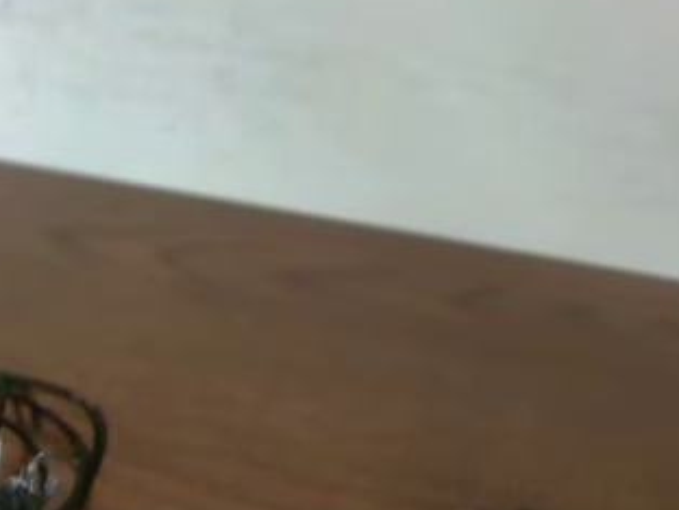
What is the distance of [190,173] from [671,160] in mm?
419

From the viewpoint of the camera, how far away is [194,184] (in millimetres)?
671

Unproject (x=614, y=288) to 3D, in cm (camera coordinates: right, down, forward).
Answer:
(23.5, 2.9, 59.0)

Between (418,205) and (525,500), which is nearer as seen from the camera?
(525,500)

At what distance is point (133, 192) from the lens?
0.669 metres

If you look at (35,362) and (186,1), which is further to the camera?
(186,1)

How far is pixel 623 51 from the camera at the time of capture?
535 millimetres

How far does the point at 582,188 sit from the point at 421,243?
0.145m

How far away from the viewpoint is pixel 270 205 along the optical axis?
26.15 inches

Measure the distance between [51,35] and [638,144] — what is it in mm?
503

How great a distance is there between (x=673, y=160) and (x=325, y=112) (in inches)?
11.41

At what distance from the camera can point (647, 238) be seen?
60.1cm

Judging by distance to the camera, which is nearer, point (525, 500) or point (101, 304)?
point (525, 500)

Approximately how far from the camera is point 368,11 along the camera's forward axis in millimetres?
562

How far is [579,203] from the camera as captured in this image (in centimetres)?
59.9

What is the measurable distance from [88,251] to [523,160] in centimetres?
36.5

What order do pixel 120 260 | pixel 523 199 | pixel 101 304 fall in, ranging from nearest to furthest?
pixel 101 304 < pixel 120 260 < pixel 523 199

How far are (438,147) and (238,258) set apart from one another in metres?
0.192

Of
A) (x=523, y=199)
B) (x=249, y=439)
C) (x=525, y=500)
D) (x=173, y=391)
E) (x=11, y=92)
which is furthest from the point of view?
(x=11, y=92)

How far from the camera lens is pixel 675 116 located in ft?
1.802

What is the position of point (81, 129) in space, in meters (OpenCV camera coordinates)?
(-0.236, -0.114, 0.668)

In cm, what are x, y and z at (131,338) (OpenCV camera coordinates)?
(-14.2, 5.8, 48.9)

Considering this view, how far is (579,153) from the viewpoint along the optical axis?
1.899 feet
